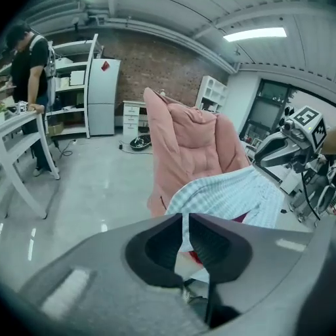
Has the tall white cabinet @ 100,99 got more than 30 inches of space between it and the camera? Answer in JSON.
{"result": true}

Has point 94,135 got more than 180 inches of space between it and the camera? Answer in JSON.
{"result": false}

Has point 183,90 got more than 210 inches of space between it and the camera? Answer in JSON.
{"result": false}

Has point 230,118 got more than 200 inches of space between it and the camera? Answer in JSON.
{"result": false}

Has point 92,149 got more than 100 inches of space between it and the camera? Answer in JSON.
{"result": false}

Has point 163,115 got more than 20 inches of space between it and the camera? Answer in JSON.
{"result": false}

